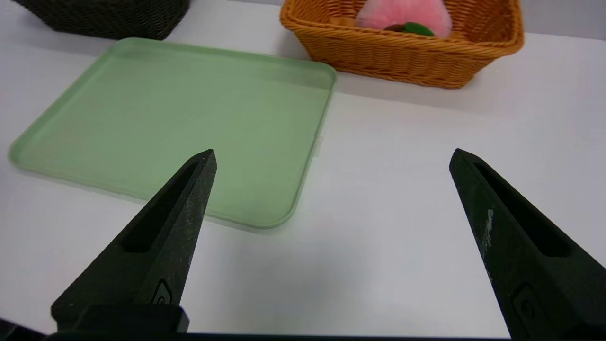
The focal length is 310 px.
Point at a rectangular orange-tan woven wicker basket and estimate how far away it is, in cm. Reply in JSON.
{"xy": [403, 57], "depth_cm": 38.5}
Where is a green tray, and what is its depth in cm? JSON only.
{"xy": [167, 101], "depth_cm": 43.3}
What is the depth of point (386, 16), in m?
0.374
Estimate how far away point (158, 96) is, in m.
0.439
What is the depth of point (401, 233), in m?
0.315
